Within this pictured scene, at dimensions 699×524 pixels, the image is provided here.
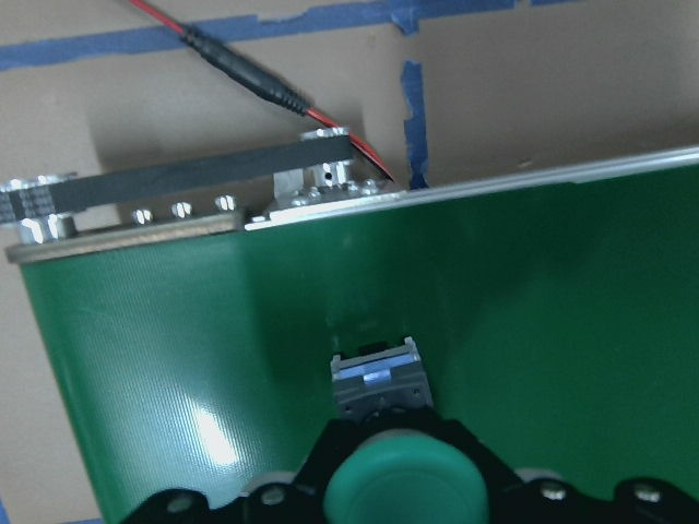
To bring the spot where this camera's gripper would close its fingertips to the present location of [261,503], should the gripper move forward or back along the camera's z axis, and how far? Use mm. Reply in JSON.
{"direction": "back", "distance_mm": 50}

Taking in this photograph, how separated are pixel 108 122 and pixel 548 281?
0.642 ft

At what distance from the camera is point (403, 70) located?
0.747ft

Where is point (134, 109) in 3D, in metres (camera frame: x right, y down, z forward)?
(-0.096, -0.068, 0.224)

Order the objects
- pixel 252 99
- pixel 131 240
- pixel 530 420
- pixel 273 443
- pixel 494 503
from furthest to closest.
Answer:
pixel 252 99 → pixel 530 420 → pixel 131 240 → pixel 273 443 → pixel 494 503

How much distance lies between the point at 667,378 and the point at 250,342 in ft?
0.51

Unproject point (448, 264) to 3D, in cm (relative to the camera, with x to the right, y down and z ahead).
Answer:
(3.3, 0.0, 17.3)

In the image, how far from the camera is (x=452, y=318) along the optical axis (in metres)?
0.18

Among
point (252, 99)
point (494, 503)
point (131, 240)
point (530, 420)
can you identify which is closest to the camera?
point (494, 503)

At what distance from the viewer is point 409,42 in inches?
8.86

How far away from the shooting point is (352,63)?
0.23 m

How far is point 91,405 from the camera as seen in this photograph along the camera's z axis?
0.585 ft

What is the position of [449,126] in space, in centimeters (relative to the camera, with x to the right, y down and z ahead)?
(4.5, -6.4, 23.5)

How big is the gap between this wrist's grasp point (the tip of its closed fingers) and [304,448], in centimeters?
4.2

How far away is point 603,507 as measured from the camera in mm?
104

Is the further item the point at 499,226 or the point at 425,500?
the point at 499,226

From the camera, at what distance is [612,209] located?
0.563 feet

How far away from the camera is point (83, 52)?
8.54 inches

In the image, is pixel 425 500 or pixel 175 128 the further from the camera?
pixel 175 128

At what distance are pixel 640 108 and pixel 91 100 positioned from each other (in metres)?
0.25

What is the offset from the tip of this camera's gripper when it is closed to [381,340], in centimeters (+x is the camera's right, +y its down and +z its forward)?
(-0.2, -3.1, 1.9)

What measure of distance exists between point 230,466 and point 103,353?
0.201ft

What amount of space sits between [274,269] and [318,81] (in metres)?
0.10

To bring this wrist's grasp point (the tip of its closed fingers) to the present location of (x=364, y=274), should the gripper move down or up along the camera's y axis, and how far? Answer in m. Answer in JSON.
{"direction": "up", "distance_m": 0.054}

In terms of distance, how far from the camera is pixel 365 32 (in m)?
0.22

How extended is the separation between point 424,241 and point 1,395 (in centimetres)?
23.0

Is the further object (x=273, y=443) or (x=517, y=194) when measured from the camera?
(x=517, y=194)
